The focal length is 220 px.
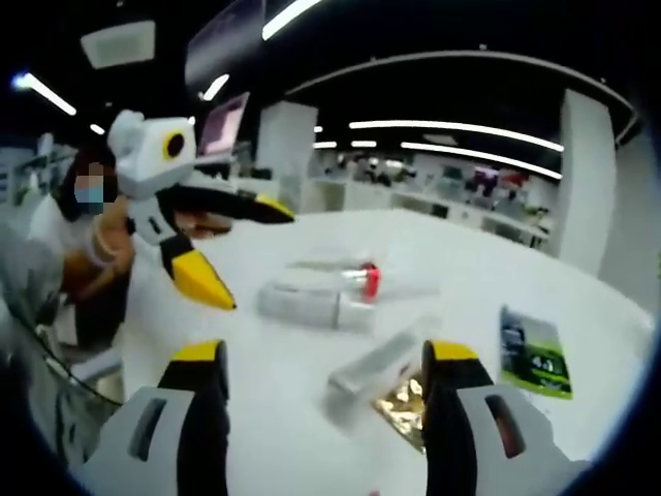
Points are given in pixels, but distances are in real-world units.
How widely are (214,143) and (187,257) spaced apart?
79.5 centimetres

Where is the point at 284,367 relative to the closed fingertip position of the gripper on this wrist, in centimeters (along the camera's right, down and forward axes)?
(-4.6, 4.3, 3.2)

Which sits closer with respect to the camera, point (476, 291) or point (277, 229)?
point (476, 291)

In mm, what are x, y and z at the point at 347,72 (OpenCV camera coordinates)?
(327, -2731, 2618)

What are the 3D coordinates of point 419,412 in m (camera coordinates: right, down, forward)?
(0.068, 0.120, 0.115)

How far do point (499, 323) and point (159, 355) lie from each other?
38.8cm

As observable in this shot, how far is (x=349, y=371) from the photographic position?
0.424 ft

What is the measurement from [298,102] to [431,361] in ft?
16.650

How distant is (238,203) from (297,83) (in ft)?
14.261

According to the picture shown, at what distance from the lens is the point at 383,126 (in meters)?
4.182

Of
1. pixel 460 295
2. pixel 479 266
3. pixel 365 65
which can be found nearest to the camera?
pixel 460 295

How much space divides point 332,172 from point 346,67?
2.331m

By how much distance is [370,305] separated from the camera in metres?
0.213

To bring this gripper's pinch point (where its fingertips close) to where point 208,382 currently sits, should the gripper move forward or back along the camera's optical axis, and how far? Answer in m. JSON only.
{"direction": "back", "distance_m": 0.060}

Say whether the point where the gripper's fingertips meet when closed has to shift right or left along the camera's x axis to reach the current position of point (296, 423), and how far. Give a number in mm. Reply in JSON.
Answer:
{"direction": "left", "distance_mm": 31}

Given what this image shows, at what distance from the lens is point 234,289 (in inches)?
10.36

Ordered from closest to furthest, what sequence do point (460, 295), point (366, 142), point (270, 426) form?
1. point (270, 426)
2. point (460, 295)
3. point (366, 142)

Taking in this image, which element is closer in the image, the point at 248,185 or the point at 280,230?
the point at 280,230

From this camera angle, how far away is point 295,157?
4.360m

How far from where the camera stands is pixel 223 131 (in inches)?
26.28

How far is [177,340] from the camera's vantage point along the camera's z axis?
0.161 m

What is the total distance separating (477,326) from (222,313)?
30.3 cm

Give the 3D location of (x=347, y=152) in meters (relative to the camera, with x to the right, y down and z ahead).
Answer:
(0.468, -2.132, 4.579)

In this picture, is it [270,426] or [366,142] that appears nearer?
[270,426]

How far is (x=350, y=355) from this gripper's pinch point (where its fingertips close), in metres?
0.066

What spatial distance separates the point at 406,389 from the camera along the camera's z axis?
0.138 metres

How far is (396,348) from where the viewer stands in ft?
0.489
